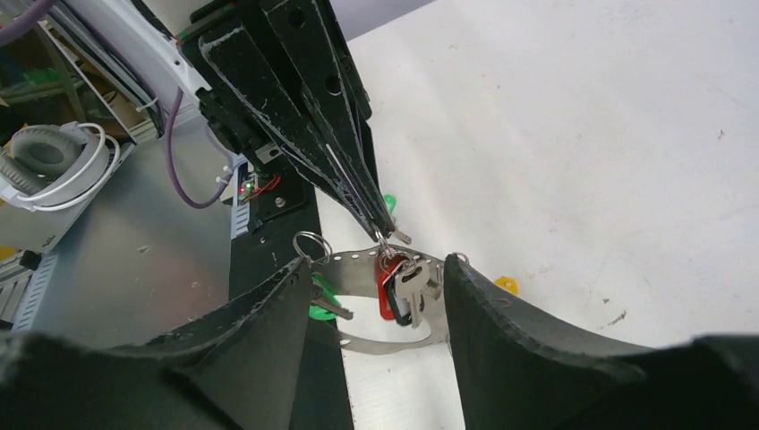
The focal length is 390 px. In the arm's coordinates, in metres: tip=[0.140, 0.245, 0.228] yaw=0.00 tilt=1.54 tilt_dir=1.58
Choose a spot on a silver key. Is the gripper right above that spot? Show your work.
Silver key: pixel (409, 282)
Going straight down, the gripper lands at: (467, 394)
Offset right in the picture ≈ -0.006 m
Offset up in the picture ≈ 0.028 m
Picture right, in the arm's axes = (cos(yaw), sin(yaw)) = (cos(0.00), sin(0.00)) = (1.000, 0.000)
Picture up, in the arm's axes = (-sin(yaw), cos(yaw)) = (0.000, 1.000)
Move = offset right × picture right + offset up × picture up = -0.006 × (1.000, 0.000) + 0.028 × (0.000, 1.000) = (-0.006, 0.028) m
Target = tip + move = (0.140, 0.245) + (-0.006, 0.028) = (0.134, 0.273) m
Distance to move = √((-0.006)² + 0.028²) = 0.029 m
Lined up (within 0.02 m)? 0.029 ≥ 0.02, so no
